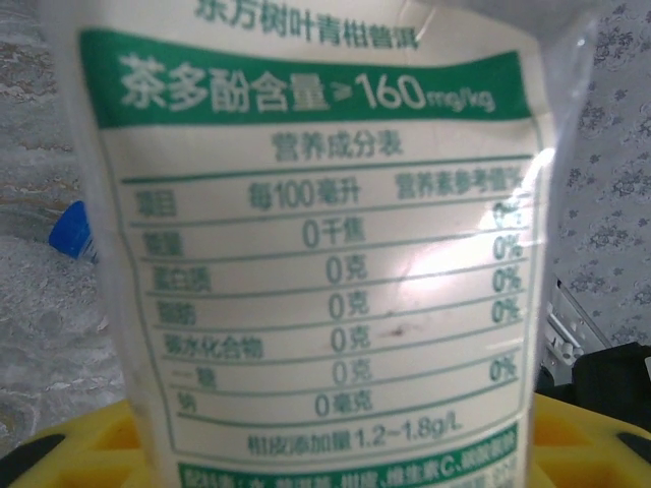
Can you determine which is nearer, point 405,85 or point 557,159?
point 405,85

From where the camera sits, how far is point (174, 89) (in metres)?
0.048

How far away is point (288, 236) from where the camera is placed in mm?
50

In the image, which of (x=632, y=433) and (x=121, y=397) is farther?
(x=121, y=397)

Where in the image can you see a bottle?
[326, 264]

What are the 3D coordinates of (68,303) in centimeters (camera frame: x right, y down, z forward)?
(-15.1, 3.4, 22.8)

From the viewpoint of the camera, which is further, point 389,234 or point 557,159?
point 557,159

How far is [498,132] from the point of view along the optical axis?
5.8 cm

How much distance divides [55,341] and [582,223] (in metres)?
0.658

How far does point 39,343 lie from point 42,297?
0.085 feet

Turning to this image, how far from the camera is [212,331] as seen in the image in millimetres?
51

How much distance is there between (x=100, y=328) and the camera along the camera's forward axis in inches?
9.12

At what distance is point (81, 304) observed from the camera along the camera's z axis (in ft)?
0.759

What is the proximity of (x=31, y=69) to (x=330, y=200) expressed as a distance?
0.326 metres

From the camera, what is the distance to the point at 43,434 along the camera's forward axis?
6.5cm

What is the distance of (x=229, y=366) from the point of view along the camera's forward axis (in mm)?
51

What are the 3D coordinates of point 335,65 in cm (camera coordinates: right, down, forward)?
(0.1, -2.4, 5.4)

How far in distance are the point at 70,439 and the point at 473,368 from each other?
6.3 cm
